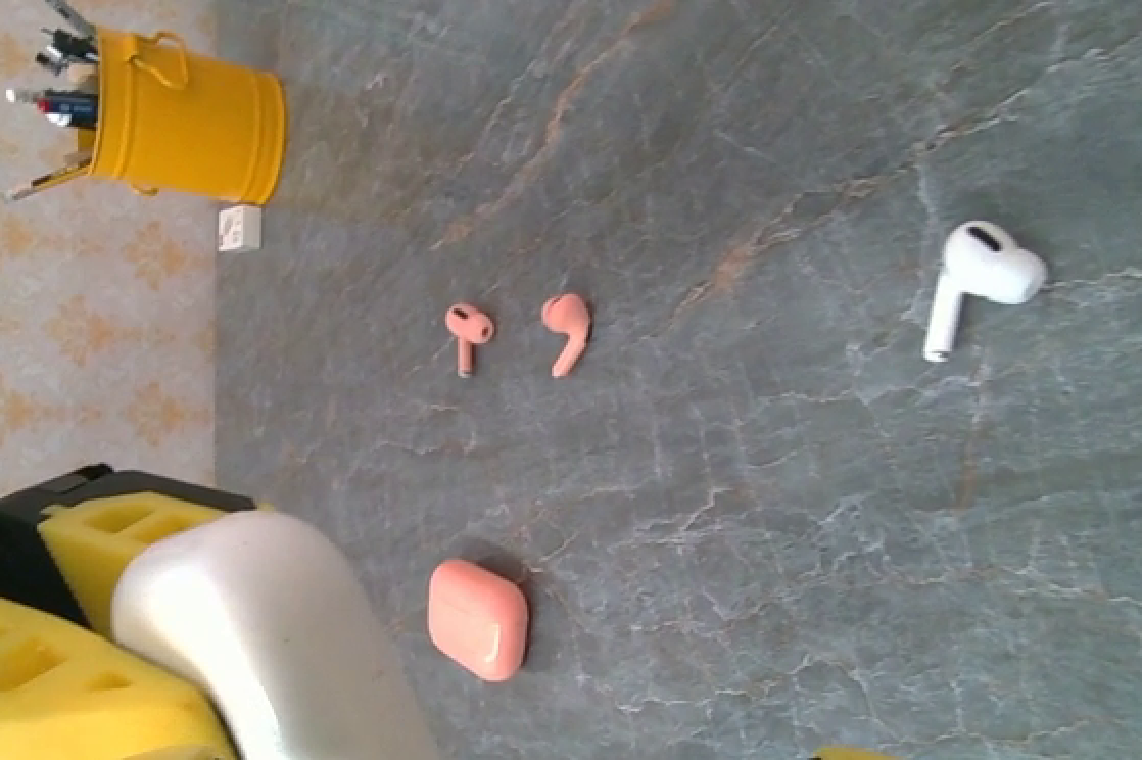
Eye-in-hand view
Q: Of the pink case at pixel (479, 618) and the yellow cup, which is smaller once you account for perspective?
A: The pink case
Q: In the frame, which way do you look from the white earbud to find the pink case at pixel (479, 618): down or up?
A: Down
Q: Moving the white earbud horizontally to reach the pink case at pixel (479, 618): right or left?
A: Left
Q: Is the pink case at pixel (479, 618) found to the left or right of the yellow cup in this wrist-cam image?
A: Right
Q: If the white earbud is the reference, is the pink case at pixel (479, 618) farther from the camera or closer?
A: Farther
